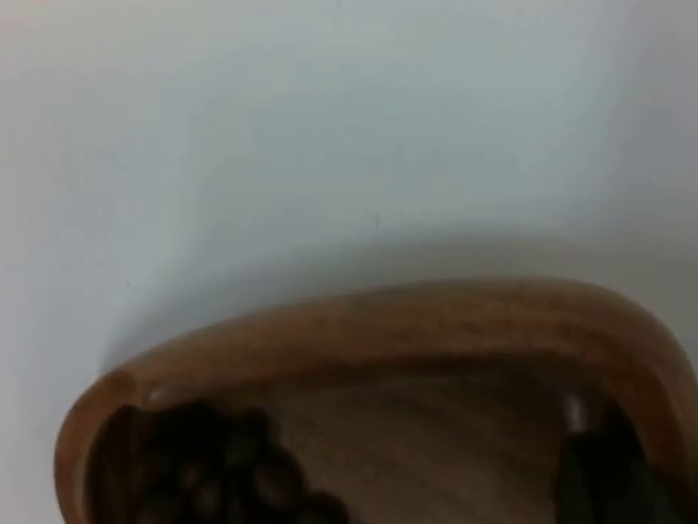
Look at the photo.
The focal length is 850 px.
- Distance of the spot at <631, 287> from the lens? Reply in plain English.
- About 5.2 in.
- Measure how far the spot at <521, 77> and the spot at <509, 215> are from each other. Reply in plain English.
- 0.9 in or so.
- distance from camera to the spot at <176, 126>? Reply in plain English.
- 5.8 in or so.
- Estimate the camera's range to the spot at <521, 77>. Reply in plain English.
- I'd say 5.3 in.
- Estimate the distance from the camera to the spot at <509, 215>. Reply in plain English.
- The depth is 5.3 in.
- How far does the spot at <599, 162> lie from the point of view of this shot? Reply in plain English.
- Estimated at 5.2 in.
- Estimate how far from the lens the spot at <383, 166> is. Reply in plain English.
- Close to 5.5 in.
